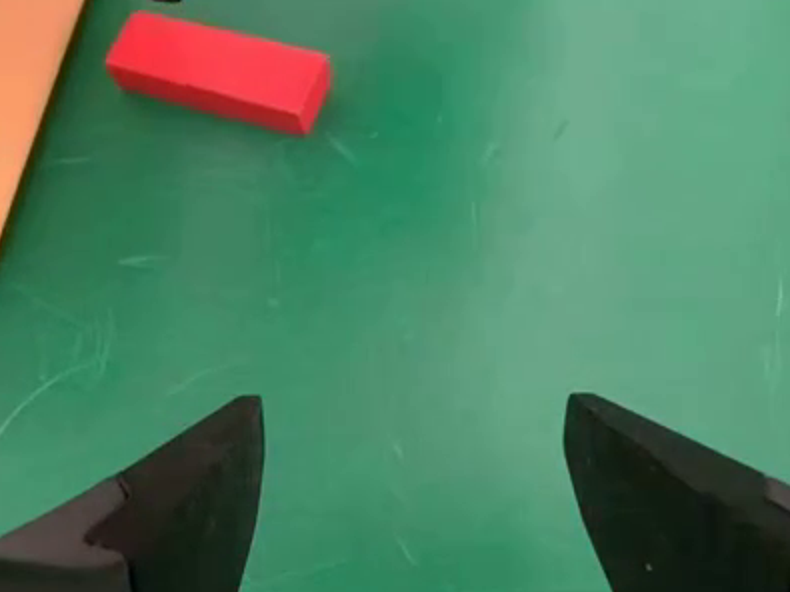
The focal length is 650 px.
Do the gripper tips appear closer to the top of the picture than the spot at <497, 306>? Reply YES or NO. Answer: NO.
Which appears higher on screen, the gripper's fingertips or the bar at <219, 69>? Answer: The bar at <219, 69>.
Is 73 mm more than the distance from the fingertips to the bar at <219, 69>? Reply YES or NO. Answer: NO.
